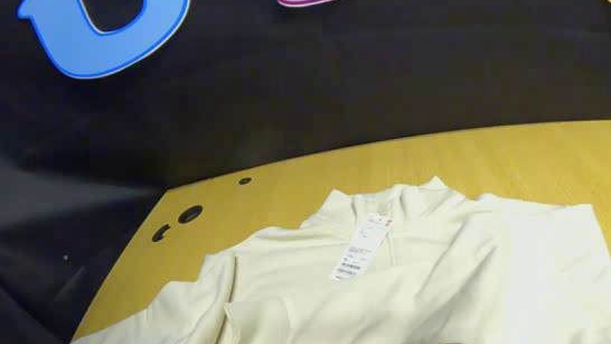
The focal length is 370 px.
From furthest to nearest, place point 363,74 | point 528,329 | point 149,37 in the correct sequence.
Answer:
1. point 363,74
2. point 149,37
3. point 528,329

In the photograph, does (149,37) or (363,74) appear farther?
(363,74)

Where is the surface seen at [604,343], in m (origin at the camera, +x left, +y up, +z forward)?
(-0.245, -0.143, 0.185)

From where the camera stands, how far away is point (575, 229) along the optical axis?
0.329 meters

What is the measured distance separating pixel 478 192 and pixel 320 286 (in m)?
0.276

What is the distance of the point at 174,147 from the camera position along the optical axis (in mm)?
677

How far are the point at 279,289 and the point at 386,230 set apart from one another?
0.160 metres

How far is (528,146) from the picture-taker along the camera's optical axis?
55.9cm

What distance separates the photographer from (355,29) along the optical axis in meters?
0.511

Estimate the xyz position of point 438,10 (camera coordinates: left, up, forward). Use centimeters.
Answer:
(-18.2, 29.3, 47.5)

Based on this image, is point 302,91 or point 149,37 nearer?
point 149,37

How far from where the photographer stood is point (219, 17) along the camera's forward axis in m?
0.488

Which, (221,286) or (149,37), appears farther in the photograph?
(149,37)

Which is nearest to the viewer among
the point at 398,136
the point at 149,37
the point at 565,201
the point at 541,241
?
the point at 541,241

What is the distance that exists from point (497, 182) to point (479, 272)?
0.251 meters

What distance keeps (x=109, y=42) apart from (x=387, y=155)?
21.62 inches

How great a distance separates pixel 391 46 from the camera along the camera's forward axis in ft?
1.739

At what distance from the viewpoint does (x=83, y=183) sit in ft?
2.191

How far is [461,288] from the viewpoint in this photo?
0.287 m

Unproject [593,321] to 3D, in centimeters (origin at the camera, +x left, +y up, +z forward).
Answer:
(-25.6, -13.5, 21.7)

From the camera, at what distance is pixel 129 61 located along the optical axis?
51.3 cm

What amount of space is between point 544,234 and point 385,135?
0.401 meters

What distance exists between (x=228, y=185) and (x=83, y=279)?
18.01 inches
